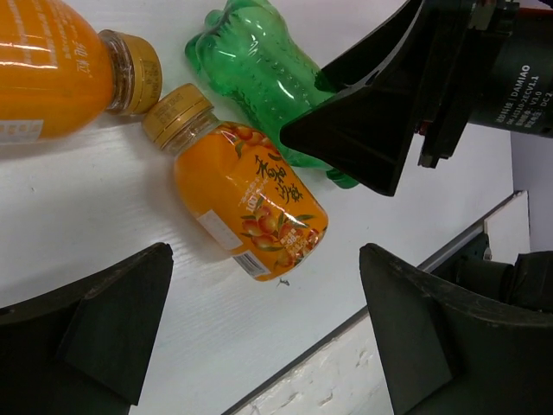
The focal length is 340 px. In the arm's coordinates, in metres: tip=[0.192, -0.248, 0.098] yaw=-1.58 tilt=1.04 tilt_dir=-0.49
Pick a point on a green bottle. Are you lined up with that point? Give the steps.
Green bottle: at (244, 54)
Spot straight below the gripper: (182, 235)
Gap right in the picture ≈ 0.018 m
Gap up in the picture ≈ 0.107 m
Picture right, in the arm's axes = (cos(yaw), sin(yaw)) = (cos(-1.58), sin(-1.58)) = (-0.009, -1.000)
Picture up, in the arm's axes = (-sin(yaw), cos(yaw)) = (1.000, -0.009)
Move = gap right × picture right + gap up × picture up = 0.018 × (-0.009, -1.000) + 0.107 × (1.000, -0.009) = (0.107, -0.019) m
Target = tip + move = (0.192, -0.248) + (0.107, -0.019) = (0.299, -0.267) m
Length of the move = √(0.107² + (-0.019)²) = 0.109 m
Lined up (within 0.02 m)? 0.109 ≥ 0.02, so no
